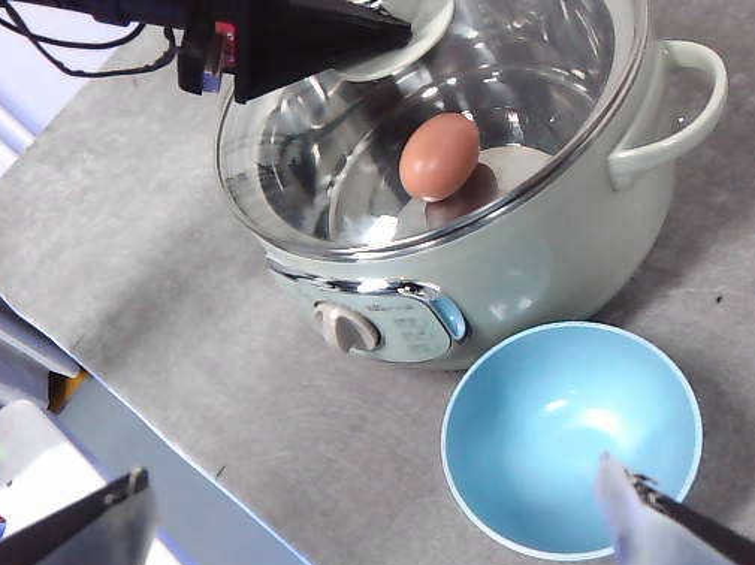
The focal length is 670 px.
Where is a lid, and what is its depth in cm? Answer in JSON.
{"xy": [326, 135], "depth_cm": 43.3}
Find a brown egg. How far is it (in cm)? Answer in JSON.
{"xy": [438, 154], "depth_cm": 39.2}
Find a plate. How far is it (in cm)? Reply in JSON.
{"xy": [573, 435], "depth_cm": 36.7}
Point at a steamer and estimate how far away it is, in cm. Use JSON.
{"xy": [535, 254], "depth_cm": 32.1}
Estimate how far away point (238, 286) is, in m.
0.543
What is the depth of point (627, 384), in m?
0.350
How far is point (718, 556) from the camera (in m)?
0.097
